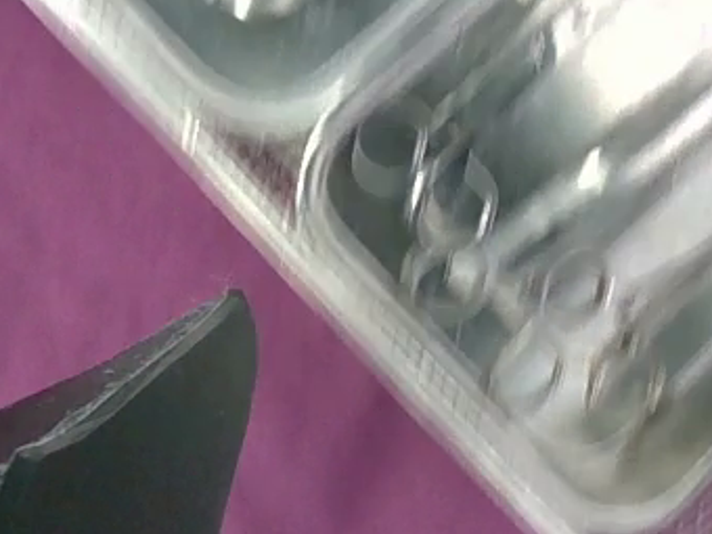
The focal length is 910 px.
Camera-to-point at <572, 470> range?

32.2 cm

the point at <120, 503> vs the point at <105, 254>, which is further away

The point at <105, 254>

Find which of the point at <135, 415> and the point at <687, 344> lies farther from the camera.

The point at <687, 344>

Tell me the distance from the camera to the point at <32, 40>.

28.3 cm

Along the viewing direction, how far away is the point at <602, 212>?

31.3 cm

How far off is the point at <602, 212> from the point at <572, 470>?

9.3 cm

